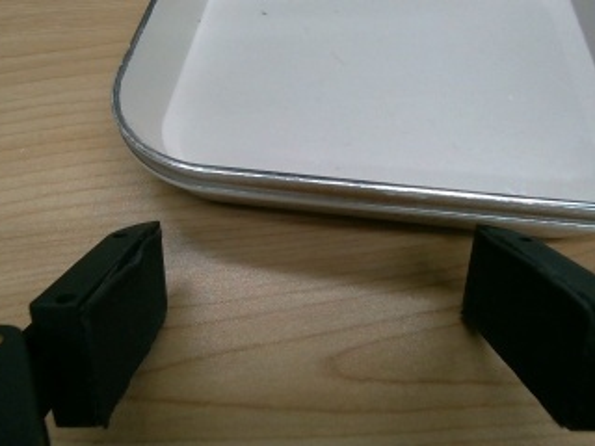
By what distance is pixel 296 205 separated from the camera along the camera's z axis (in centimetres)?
10.6

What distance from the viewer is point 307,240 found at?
11.3cm

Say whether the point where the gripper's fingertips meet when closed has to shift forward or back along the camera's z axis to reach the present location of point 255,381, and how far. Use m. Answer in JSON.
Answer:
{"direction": "back", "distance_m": 0.019}

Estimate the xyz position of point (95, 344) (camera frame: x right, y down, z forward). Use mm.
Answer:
(-32, 19, 62)

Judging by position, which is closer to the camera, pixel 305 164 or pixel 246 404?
pixel 246 404

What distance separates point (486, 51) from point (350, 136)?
63mm

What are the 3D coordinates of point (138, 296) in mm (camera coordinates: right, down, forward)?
(-31, 14, 76)

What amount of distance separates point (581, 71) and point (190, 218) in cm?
13.8

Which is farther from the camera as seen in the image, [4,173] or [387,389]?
[4,173]

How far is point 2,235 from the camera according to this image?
0.363ft

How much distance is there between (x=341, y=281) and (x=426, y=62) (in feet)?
0.28

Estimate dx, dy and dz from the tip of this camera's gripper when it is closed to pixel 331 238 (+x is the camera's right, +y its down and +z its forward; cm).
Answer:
(0.6, -0.3, 0.0)

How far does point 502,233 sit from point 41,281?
116mm

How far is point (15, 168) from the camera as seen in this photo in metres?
0.12

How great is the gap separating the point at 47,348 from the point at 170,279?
0.05 metres

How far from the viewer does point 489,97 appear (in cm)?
13.3

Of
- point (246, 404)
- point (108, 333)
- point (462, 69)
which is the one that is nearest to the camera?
point (108, 333)

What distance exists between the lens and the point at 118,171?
12.2 centimetres

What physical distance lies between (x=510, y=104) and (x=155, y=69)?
0.11 m

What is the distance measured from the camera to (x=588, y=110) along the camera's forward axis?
0.430 ft

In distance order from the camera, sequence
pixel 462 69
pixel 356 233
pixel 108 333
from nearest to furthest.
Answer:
pixel 108 333, pixel 356 233, pixel 462 69

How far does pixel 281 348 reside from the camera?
9.9cm

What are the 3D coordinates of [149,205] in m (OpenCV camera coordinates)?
(-0.044, -0.005, 0.117)

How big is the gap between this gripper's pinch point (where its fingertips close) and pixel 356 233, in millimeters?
13

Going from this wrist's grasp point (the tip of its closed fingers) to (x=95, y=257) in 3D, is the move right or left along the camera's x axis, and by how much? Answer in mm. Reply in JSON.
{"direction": "left", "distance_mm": 41}

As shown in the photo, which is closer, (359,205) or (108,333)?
(108,333)

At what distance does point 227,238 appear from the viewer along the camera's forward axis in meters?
0.11
